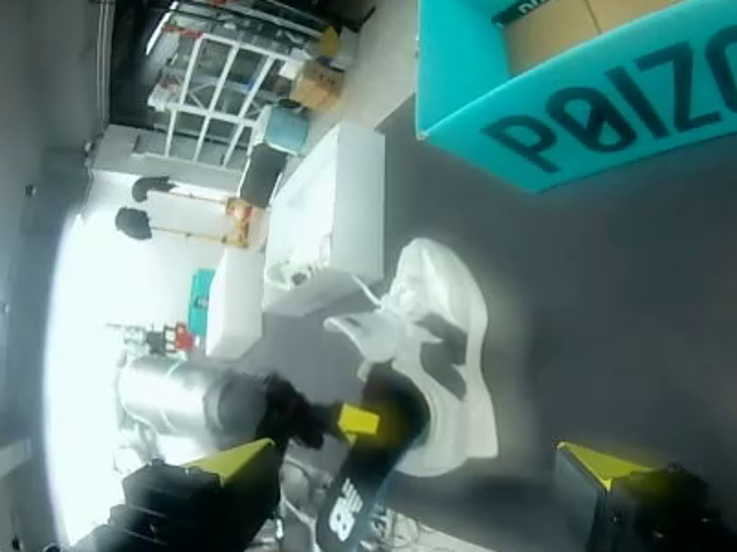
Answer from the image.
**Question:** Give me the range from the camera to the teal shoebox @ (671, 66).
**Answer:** About 0.17m

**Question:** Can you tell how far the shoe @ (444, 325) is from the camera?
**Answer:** About 0.42m

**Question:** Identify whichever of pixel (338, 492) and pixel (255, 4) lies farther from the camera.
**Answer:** Pixel (255, 4)

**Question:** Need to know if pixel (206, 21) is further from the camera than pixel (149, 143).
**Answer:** No

